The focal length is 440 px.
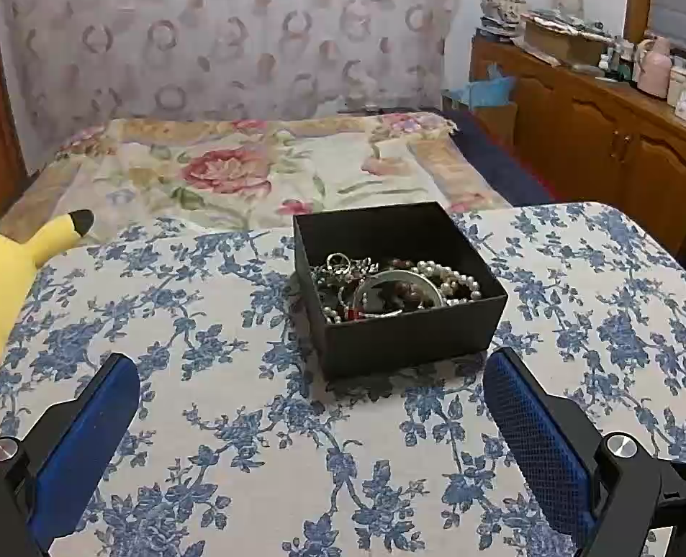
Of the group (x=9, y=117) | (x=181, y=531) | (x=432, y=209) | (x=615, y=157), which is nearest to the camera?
(x=181, y=531)

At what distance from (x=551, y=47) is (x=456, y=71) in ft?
2.294

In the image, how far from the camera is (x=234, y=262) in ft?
1.306

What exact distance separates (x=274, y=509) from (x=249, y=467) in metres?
0.032

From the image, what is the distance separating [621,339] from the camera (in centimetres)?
33.2

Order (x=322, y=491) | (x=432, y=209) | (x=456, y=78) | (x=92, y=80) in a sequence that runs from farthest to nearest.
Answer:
(x=456, y=78) → (x=92, y=80) → (x=432, y=209) → (x=322, y=491)

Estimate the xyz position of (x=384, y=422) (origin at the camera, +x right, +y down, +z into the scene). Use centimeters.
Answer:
(2.8, 9.3, 27.6)

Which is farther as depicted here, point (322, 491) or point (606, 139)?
point (606, 139)

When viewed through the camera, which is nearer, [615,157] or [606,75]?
[615,157]

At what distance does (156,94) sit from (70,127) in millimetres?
492

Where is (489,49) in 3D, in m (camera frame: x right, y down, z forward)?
(0.778, -1.158, 1.981)

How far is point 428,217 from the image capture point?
38.2 centimetres

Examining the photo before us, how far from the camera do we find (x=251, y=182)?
1110 millimetres

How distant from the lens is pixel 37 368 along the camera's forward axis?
0.280 meters

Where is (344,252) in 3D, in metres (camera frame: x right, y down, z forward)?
(0.001, -0.022, 0.381)

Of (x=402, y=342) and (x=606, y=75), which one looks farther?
(x=606, y=75)

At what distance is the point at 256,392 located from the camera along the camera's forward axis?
0.948 feet

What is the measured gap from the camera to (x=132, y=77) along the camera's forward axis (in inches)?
70.22

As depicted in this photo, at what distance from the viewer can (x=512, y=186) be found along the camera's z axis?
3.779 feet

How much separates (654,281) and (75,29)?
227.2 centimetres

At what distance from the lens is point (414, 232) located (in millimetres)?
387

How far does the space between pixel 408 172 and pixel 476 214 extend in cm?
75.2

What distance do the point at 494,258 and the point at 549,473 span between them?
35.8 centimetres
